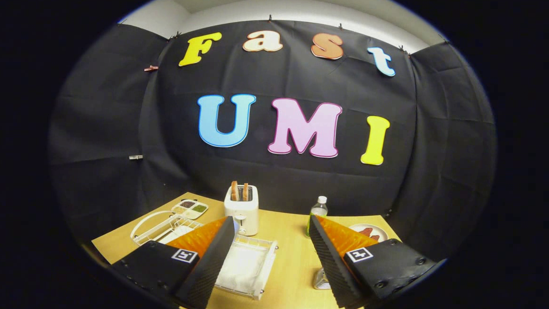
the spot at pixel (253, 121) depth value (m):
0.737
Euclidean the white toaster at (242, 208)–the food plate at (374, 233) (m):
0.578
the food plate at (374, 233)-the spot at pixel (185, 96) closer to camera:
food plate at (374, 233)
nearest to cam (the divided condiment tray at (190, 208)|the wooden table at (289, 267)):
wooden table
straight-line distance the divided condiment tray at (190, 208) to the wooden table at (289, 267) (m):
0.524
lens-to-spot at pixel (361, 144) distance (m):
0.730
